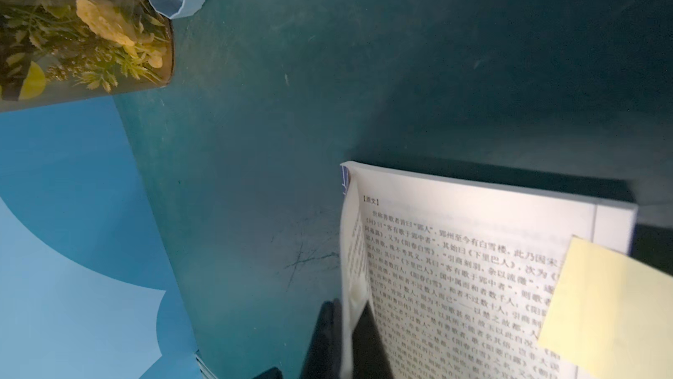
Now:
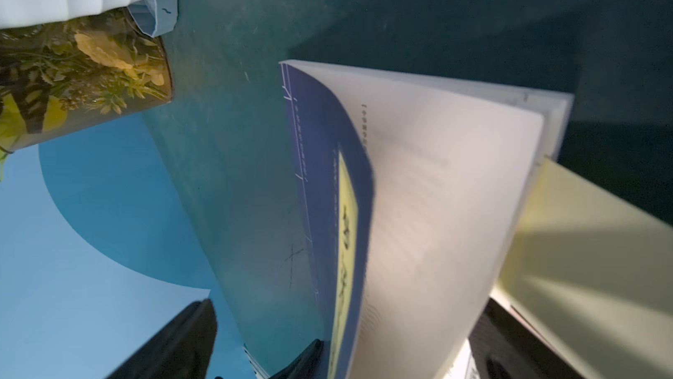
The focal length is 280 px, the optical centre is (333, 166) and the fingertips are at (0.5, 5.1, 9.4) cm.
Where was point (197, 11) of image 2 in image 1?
[234, 4]
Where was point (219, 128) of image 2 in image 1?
[230, 124]
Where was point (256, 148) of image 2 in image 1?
[278, 152]
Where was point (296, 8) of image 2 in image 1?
[372, 28]
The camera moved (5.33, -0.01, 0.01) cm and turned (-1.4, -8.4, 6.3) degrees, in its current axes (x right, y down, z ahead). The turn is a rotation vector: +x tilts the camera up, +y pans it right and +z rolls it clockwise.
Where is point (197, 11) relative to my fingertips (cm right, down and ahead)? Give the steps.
Match in image 1: (234, 4)
Lens distortion: small
Without the rotation = (234, 4) rotated by (1.4, 8.4, -6.3) degrees = (260, 11)
Parallax in x = 260 − 197 = 63 px
Pixels from centre = 260 − 333 = -73 px
Depth = (focal length × move right − pixels from centre × move ahead) ÷ parallax = (280 × 5.33 − (-73) × 0.01) ÷ 63 = (1492.4 − (-0.73)) ÷ 63 = 1493.13 ÷ 63 = 23.7 cm
Right of the camera ≈ -11.6 cm
Down from the camera ≈ -12.2 cm
From the fingertips = (right, down, depth) − fingertips = (-11.6, -12.2, 23.7) − (0.5, 5.1, 9.4) = (-12.1, -17.3, 14.3) cm
Is that point where the fingertips would close? no
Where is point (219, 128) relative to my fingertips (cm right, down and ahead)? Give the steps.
Match in image 1: (230, 124)
Lens distortion: small
Without the rotation = (230, 124) rotated by (1.4, 8.4, -6.3) degrees = (270, 128)
Parallax in x = 270 − 219 = 51 px
Pixels from centre = 270 − 333 = -63 px
Depth = (focal length × move right − pixels from centre × move ahead) ÷ parallax = (280 × 5.33 − (-63) × 0.01) ÷ 51 = (1492.4 − (-0.63)) ÷ 51 = 1493.03 ÷ 51 = 29.3 cm
Right of the camera ≈ -11.8 cm
Down from the camera ≈ -3.7 cm
From the fingertips = (right, down, depth) − fingertips = (-11.8, -3.7, 29.3) − (0.5, 5.1, 9.4) = (-12.3, -8.8, 19.9) cm
Is that point where the fingertips would close? no
